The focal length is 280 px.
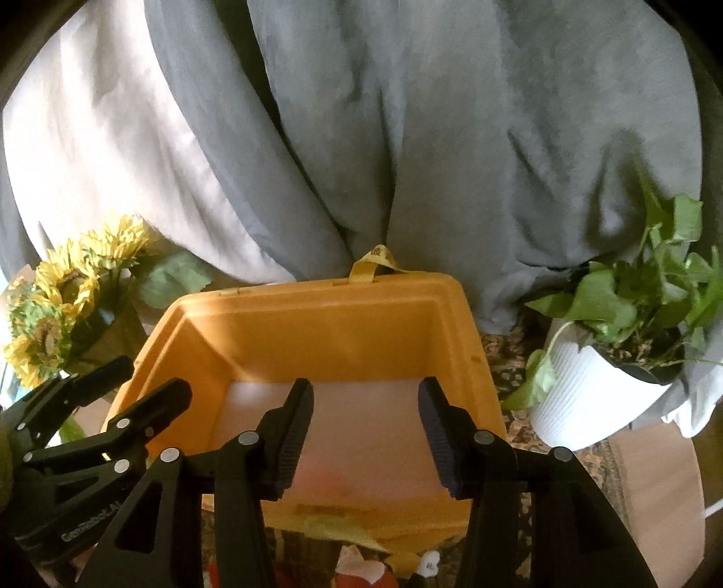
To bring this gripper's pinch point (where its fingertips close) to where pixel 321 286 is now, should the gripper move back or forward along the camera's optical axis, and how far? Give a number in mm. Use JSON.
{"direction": "forward", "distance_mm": 115}

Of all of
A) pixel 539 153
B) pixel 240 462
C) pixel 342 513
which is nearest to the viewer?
pixel 240 462

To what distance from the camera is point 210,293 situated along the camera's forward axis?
25.8cm

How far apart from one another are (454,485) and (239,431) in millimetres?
287

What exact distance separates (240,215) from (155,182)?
13.2cm

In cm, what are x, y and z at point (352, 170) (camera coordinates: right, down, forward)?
(-1.2, -12.4, 22.5)

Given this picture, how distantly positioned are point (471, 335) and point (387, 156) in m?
0.17

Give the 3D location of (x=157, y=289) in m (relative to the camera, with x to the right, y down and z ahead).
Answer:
(-0.230, -0.024, 0.245)

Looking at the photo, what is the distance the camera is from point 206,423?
10.52 inches

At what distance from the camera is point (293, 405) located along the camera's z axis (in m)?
0.10

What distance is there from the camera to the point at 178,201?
0.26 meters

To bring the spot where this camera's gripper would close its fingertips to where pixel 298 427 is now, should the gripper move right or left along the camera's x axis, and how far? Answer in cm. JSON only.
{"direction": "left", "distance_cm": 2.5}

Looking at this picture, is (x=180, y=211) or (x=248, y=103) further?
(x=180, y=211)

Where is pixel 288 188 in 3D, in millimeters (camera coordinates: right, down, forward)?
(-68, -108, 223)

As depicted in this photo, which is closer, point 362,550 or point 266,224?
point 362,550

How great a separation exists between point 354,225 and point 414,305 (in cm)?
10.1

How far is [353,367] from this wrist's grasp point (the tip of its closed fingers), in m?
0.17

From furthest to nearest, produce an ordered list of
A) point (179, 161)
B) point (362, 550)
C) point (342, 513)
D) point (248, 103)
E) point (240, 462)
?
point (179, 161)
point (362, 550)
point (248, 103)
point (342, 513)
point (240, 462)

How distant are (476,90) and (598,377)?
21.2 cm

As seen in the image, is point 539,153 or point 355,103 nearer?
point 355,103

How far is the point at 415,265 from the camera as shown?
0.25 metres

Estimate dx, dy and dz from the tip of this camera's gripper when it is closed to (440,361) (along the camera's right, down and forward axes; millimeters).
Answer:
(61, 5, 94)

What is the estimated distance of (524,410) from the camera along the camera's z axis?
267 mm

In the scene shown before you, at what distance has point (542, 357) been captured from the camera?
0.575ft

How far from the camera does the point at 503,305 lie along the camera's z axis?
1.098 ft

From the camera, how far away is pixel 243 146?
187 mm

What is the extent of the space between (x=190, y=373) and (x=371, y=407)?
203 millimetres
